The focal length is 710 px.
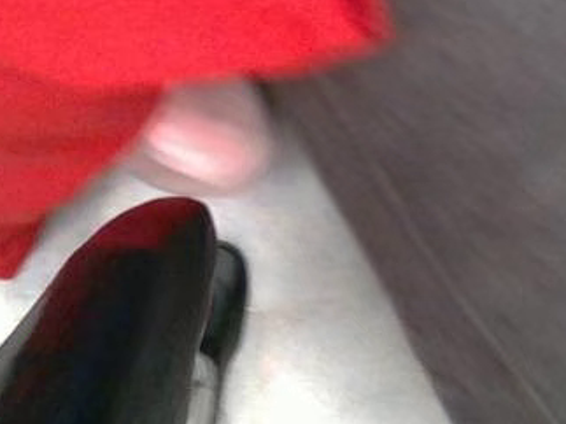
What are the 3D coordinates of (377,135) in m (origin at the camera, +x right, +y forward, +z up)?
(0.032, 0.243, 0.026)

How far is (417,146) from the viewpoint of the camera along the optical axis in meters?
0.236

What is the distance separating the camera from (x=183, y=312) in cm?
7.9

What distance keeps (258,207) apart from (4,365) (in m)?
0.583

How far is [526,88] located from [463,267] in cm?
6.9

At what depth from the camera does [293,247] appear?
653mm

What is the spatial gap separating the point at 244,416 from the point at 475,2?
54.1cm

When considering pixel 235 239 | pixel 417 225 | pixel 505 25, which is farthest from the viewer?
pixel 235 239

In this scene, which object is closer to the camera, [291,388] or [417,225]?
[417,225]

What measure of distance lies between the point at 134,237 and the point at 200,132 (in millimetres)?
279

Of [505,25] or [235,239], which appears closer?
[505,25]

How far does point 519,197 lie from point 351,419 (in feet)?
1.602

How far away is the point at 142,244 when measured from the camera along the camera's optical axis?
0.253ft

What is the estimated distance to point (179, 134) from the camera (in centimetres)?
34.9

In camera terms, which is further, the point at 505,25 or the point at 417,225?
the point at 417,225

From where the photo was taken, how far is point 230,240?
25.55 inches

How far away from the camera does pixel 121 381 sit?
0.208 ft

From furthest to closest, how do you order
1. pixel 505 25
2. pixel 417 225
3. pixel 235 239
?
pixel 235 239 > pixel 417 225 > pixel 505 25

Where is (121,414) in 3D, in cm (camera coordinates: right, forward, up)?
(-1.4, 6.2, -1.7)

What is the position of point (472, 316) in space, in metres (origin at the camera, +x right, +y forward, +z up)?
(0.069, 0.261, -0.038)

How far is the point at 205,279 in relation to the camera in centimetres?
9.0

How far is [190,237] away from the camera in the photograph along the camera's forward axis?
85mm
